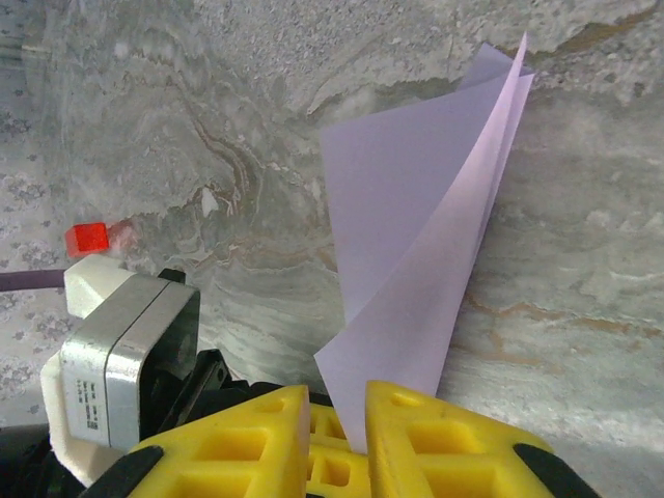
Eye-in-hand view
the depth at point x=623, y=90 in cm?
9.5

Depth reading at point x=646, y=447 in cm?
10.3

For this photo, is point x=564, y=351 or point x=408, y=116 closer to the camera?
point x=564, y=351

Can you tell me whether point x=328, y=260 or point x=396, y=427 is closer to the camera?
point x=396, y=427

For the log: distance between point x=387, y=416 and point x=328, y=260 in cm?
11.2

